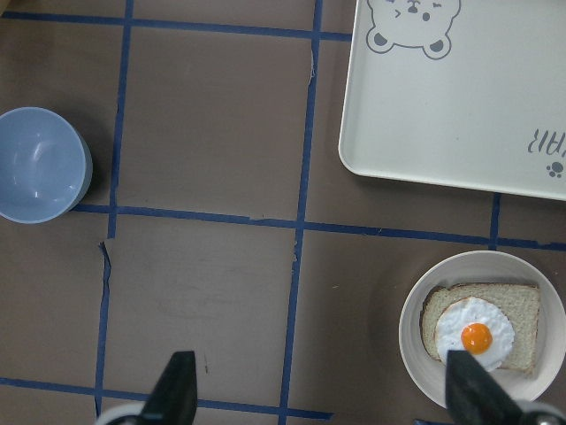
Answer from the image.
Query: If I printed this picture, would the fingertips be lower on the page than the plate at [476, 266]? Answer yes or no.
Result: yes
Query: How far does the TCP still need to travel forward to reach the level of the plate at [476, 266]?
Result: 337 millimeters
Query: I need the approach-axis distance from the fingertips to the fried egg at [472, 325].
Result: 313 millimeters
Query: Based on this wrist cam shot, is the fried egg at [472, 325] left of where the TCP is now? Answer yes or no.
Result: no
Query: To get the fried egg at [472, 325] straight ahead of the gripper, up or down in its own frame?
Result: down
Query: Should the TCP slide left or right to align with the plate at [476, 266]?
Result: right
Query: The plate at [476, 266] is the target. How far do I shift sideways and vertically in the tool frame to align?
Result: 217 millimeters to the right, 44 millimeters down
